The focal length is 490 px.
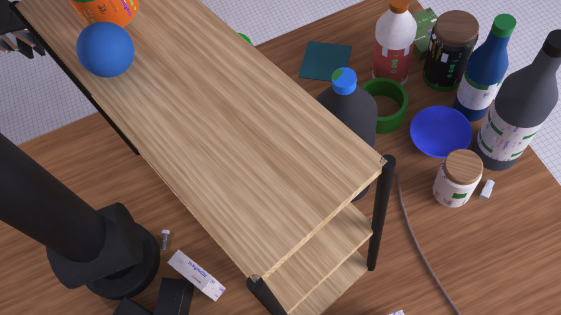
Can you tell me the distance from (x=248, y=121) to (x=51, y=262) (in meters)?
0.42

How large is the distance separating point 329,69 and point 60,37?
542 mm

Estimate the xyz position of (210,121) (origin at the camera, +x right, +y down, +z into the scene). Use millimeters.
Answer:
(-69, -36, 490)

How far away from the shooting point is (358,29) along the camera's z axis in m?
1.02

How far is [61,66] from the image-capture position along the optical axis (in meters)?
0.70

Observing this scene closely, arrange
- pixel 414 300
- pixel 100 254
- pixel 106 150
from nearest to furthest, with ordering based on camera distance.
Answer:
pixel 100 254 → pixel 414 300 → pixel 106 150

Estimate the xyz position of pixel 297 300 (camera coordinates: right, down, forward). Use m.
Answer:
(0.020, 0.172, 0.590)

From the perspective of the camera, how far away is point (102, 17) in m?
0.53

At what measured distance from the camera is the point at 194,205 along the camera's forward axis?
0.45m

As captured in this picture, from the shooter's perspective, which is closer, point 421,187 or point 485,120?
point 485,120

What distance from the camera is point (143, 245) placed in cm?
82.9

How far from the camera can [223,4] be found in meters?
2.06

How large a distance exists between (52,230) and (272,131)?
1.084ft

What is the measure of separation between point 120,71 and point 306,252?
0.30 metres

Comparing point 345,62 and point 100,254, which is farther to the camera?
point 345,62

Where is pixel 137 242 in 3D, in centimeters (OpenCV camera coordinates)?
(-22.7, 13.5, 78.4)

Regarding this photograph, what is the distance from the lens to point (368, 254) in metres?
0.72

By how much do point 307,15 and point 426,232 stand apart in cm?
136.1

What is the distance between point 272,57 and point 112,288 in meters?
0.53

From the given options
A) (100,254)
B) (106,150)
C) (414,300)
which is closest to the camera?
(100,254)

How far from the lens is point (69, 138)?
98.6cm

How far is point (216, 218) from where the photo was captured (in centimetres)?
44.4
